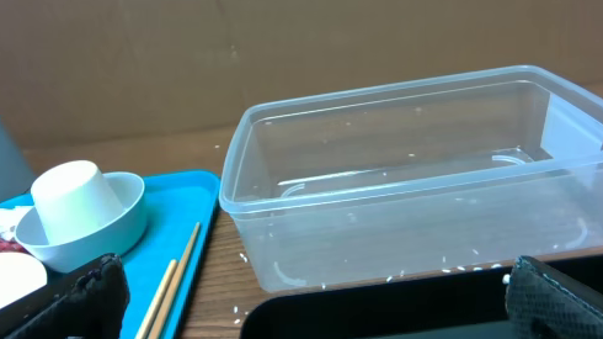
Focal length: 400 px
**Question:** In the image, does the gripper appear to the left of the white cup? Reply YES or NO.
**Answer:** NO

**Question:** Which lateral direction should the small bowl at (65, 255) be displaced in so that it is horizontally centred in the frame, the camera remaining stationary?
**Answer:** Right

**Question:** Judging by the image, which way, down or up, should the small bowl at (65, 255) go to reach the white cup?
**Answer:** Up

